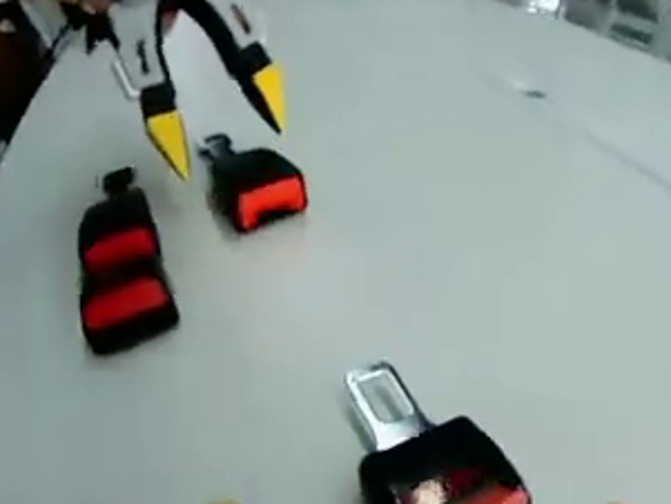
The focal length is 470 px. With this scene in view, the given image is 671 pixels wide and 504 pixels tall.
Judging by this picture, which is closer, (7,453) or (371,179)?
(7,453)

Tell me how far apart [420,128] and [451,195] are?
11.9 centimetres

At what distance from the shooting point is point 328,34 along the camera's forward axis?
75.3 centimetres

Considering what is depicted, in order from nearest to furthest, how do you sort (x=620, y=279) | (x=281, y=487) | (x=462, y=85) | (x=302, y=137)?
(x=281, y=487)
(x=620, y=279)
(x=302, y=137)
(x=462, y=85)

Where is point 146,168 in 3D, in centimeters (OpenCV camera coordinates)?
(-16.5, -7.5, 38.2)

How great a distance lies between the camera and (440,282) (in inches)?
9.97

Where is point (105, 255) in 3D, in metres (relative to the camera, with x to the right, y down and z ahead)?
(-0.131, -0.001, 0.245)

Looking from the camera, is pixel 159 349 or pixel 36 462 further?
pixel 159 349

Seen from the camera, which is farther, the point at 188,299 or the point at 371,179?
the point at 371,179

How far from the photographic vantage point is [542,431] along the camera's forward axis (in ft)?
0.577

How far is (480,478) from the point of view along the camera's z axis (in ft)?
0.447

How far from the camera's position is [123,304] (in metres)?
0.212

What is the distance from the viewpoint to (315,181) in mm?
343

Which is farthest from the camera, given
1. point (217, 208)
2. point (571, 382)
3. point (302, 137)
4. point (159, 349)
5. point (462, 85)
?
point (462, 85)

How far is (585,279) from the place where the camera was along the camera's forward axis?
25.0 cm

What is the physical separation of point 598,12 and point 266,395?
5.625 metres

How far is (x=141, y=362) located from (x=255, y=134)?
25.5 centimetres

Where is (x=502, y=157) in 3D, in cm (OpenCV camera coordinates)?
(13.7, -8.2, 37.1)

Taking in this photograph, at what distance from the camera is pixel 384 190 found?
32.8 centimetres

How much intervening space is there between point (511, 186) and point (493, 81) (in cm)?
27.3

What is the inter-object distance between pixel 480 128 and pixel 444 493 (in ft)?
1.179

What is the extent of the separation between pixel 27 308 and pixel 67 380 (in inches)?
3.07

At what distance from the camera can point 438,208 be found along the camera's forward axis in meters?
0.310
